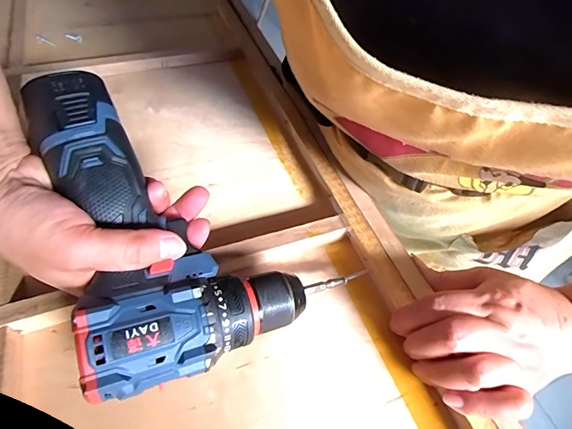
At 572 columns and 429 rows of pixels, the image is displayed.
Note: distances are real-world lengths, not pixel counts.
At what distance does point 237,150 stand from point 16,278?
218 millimetres

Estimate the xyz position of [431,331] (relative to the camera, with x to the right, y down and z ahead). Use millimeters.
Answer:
(92, 74, 238)

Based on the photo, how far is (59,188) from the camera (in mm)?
227

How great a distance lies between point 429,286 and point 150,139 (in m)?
0.300

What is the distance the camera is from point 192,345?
0.707 feet

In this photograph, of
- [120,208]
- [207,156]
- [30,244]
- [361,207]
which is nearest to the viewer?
[30,244]

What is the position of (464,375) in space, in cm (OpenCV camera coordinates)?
(10.6, 9.5, 22.3)

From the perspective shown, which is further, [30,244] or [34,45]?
[34,45]

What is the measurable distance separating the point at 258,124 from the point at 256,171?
72 millimetres

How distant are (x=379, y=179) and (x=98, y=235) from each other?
0.210 metres

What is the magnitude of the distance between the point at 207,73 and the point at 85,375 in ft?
1.255

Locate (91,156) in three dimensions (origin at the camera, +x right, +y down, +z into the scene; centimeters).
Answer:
(-11.7, -3.5, 22.5)

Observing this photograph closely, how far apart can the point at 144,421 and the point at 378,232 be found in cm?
21.9

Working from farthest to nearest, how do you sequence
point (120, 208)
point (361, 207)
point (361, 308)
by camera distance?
point (361, 207) > point (361, 308) > point (120, 208)

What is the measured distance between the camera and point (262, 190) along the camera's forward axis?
36.3 cm

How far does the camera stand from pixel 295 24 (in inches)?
7.11

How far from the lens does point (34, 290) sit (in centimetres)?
29.0

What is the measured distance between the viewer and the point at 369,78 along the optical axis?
0.147m

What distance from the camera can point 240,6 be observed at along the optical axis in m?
0.565

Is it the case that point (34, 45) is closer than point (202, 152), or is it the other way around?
point (202, 152)

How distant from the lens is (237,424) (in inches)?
9.27

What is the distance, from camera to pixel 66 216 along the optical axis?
0.667 feet

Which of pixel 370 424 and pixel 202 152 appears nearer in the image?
pixel 370 424
